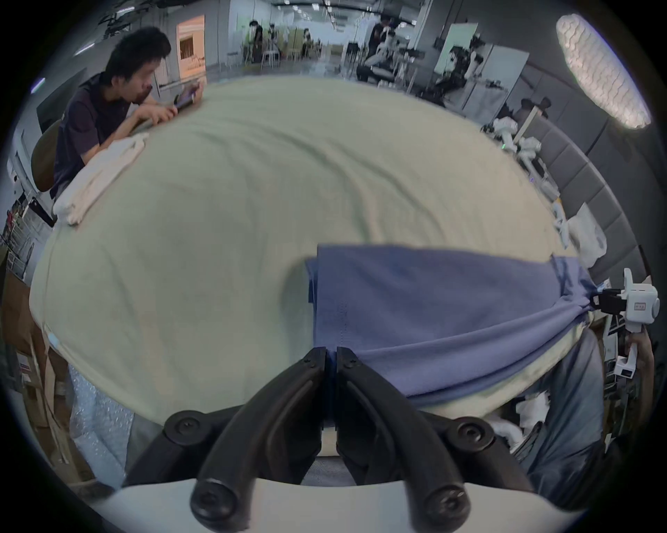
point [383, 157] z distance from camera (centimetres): 28.5
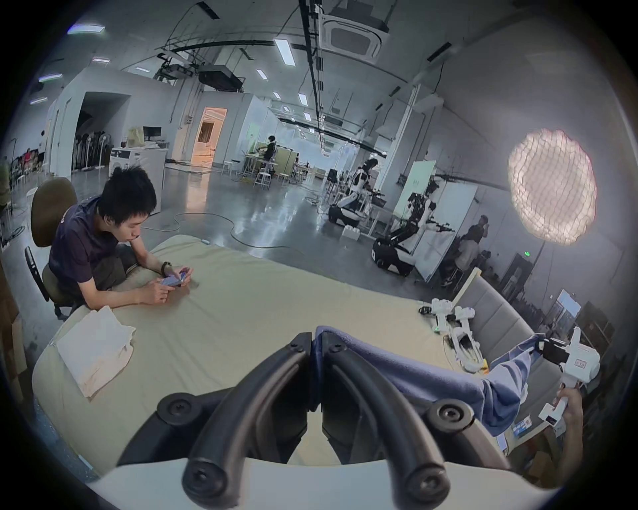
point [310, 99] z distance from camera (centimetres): 522.9
